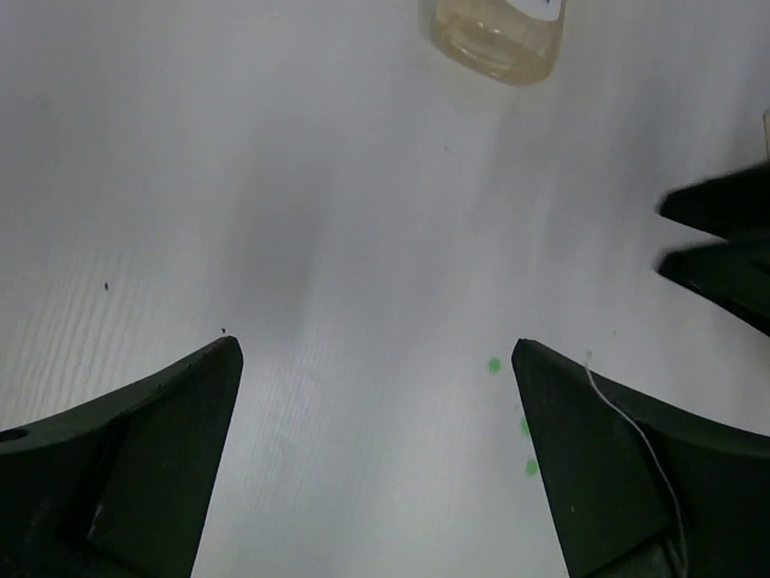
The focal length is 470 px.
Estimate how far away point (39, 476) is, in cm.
6.3
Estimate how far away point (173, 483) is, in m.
0.103
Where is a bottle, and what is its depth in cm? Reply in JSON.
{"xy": [507, 39], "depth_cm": 32.9}
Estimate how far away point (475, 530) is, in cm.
35.0
